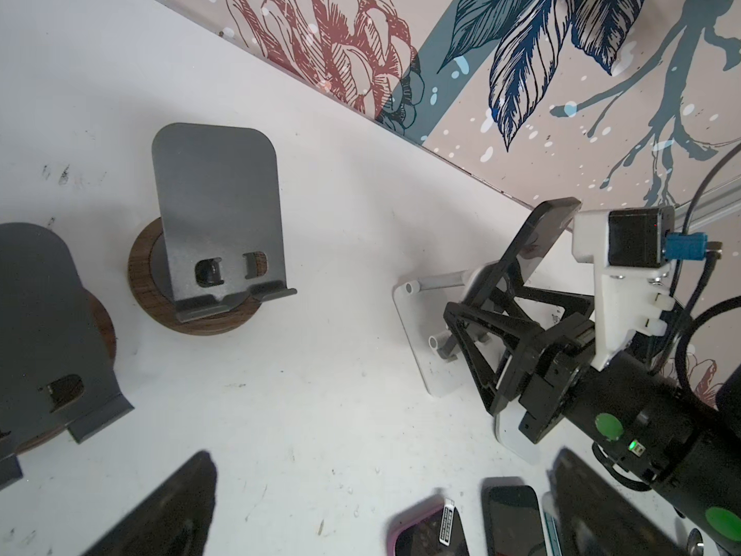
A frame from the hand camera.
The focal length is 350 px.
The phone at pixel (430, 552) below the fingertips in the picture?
yes
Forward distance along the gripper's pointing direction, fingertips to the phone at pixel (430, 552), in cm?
around 8.1 centimetres
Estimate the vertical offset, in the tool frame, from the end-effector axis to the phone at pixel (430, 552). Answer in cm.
down: 21.2 centimetres
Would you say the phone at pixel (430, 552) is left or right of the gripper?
right
